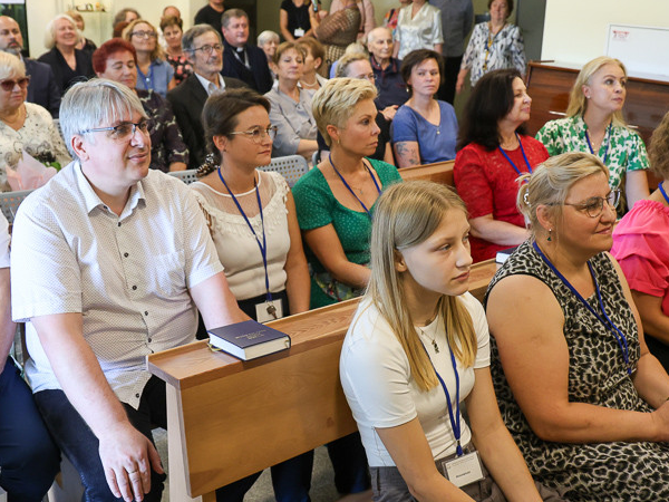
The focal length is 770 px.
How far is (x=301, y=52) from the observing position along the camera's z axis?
15.1 feet

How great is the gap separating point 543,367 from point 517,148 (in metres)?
1.68

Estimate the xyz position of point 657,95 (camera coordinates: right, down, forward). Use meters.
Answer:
(2.10, -1.01, 4.94)

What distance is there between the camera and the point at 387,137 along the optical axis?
4.63 metres

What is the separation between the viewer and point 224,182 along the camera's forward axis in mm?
2511

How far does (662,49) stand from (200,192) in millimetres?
4090

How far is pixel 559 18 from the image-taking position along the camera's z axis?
231 inches

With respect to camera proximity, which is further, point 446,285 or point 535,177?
point 535,177

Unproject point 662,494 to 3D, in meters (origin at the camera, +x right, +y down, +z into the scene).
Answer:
(0.76, 0.57, 1.80)

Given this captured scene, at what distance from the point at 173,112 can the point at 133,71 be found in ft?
1.42

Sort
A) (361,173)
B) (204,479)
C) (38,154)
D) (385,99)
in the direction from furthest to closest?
(385,99) → (38,154) → (361,173) → (204,479)

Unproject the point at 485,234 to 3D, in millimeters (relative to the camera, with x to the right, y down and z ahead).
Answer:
(627, -68, 3184)

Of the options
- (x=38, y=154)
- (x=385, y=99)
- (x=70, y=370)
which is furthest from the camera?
(x=385, y=99)

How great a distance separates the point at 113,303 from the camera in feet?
6.70

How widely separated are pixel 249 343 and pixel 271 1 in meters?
10.6

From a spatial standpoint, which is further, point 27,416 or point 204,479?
point 27,416

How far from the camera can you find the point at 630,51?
545 centimetres

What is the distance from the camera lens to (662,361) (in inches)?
96.0

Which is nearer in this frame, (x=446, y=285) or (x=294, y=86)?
(x=446, y=285)

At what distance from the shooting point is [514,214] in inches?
129

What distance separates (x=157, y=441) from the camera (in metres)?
2.87

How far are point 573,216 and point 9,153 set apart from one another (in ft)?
8.20

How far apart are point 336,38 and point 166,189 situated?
5.52m
